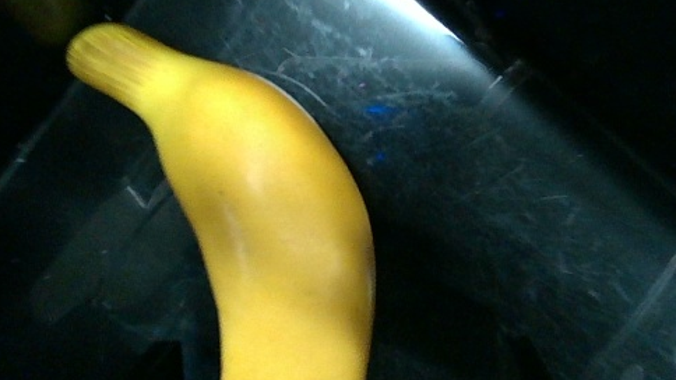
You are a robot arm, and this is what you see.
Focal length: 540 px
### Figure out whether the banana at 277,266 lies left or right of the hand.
left

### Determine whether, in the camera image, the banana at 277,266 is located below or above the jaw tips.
above

